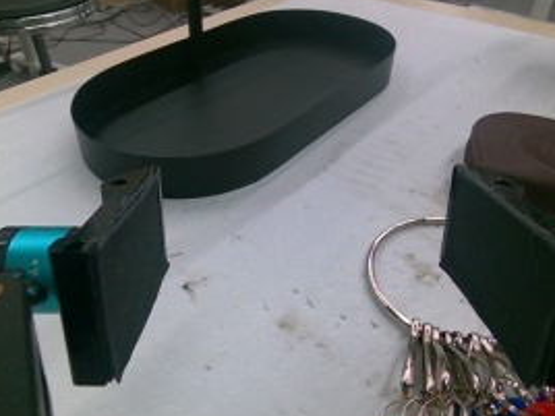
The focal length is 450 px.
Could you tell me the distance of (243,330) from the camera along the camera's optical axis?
20.0 centimetres

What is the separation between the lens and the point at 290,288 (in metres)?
0.218

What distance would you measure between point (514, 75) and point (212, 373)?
1.258 feet

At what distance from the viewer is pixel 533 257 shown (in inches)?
3.13

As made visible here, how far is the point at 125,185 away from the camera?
96mm

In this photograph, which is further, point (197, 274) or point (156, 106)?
point (156, 106)

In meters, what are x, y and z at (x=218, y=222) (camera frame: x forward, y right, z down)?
(0.252, -0.033, 0.008)

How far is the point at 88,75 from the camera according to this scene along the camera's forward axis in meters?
0.424

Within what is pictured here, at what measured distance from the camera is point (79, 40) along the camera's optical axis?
2.113 metres

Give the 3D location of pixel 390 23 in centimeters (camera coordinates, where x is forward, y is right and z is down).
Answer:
(51.6, 13.1, -21.4)

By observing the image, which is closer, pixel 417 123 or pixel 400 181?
pixel 400 181

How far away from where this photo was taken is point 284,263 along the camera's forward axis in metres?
0.230

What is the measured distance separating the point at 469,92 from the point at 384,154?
0.435 feet

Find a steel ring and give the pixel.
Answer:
(448, 357)

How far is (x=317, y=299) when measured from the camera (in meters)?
0.214

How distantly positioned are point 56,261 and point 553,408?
18.6 centimetres

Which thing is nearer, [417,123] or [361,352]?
[361,352]

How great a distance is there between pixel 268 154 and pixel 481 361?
0.519 feet
